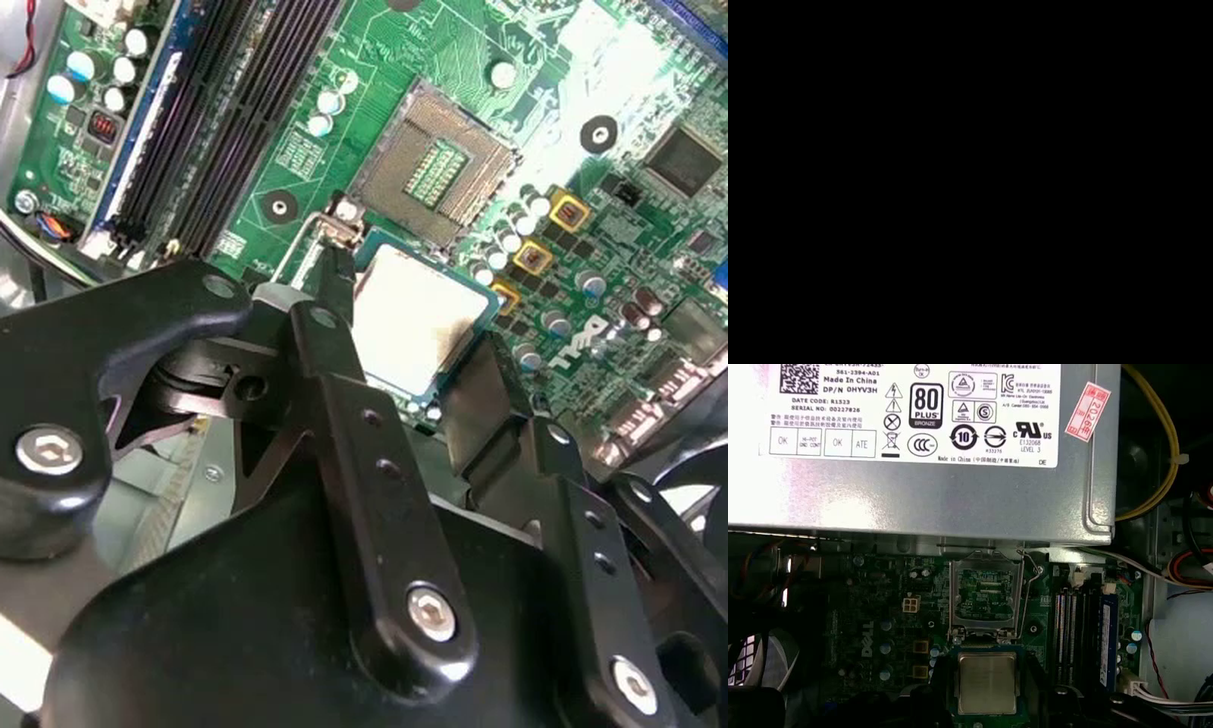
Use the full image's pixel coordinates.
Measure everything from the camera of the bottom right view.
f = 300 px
Q: camera to the open socket near (985, 595) distance pls
1. 22.1 centimetres 2. 31.6 centimetres
A: 1. 22.1 centimetres
Q: Ranking pixel (1109, 698) and pixel (955, 508) by distance from the camera, which comes out farther?
1. pixel (1109, 698) 2. pixel (955, 508)
A: 1. pixel (1109, 698)
Q: What depth does the camera see pixel (946, 523) at?
1. 7.9 centimetres 2. 24.3 centimetres 3. 13.9 centimetres
A: 1. 7.9 centimetres
Q: Is pixel (1050, 587) at a shallower depth than pixel (786, 390)?
1. Yes 2. No
A: 2. No
Q: Estimate the true distance between pixel (1050, 587) and the open socket near (985, 595).
1. 2.3 centimetres 2. 4.8 centimetres
A: 2. 4.8 centimetres
Q: Please report the distance between the lens and pixel (1029, 450).
1. 3.9 centimetres 2. 7.9 centimetres 3. 15.9 centimetres
A: 2. 7.9 centimetres
Q: What's the depth to pixel (810, 450)?
1. 7.9 centimetres 2. 3.7 centimetres
A: 1. 7.9 centimetres
Q: Estimate the distance that separates pixel (1029, 450) and pixel (810, 450).
1. 15.6 centimetres 2. 9.5 centimetres 3. 5.8 centimetres 4. 3.5 centimetres
A: 3. 5.8 centimetres
